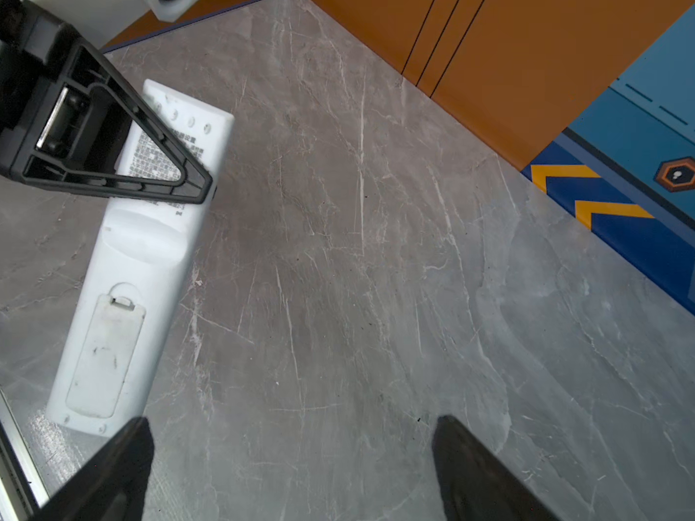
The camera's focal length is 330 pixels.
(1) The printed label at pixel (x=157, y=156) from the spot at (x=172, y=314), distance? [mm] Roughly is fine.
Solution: 80 mm
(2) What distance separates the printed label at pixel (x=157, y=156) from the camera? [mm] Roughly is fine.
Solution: 155 mm
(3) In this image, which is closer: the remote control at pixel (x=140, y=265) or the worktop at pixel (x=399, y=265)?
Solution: the remote control
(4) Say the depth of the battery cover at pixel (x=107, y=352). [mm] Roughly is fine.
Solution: 158 mm
